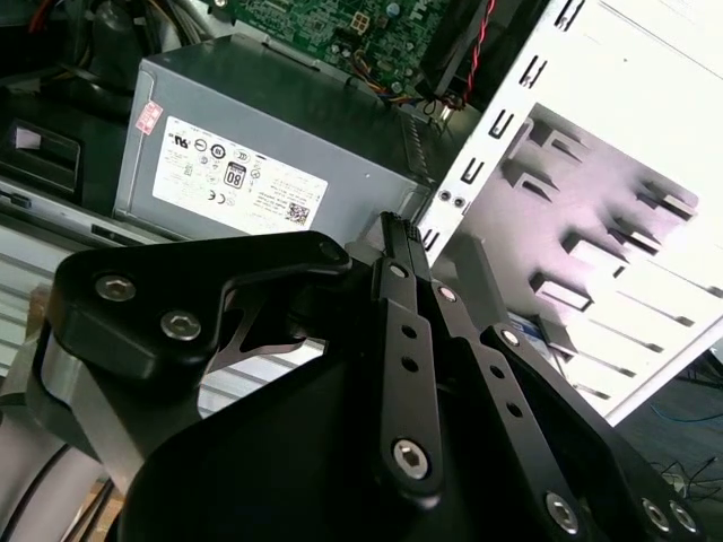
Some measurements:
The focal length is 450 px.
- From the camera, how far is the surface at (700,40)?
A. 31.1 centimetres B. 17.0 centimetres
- A.
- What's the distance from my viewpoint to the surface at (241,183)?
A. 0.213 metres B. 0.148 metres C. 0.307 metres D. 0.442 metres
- A.
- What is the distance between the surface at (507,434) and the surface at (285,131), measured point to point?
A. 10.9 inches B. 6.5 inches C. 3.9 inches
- B.
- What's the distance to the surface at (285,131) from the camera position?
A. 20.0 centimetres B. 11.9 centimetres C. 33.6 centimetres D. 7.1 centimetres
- A.
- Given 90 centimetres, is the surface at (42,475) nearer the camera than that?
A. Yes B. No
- A.
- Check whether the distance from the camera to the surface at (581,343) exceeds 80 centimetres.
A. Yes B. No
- B.
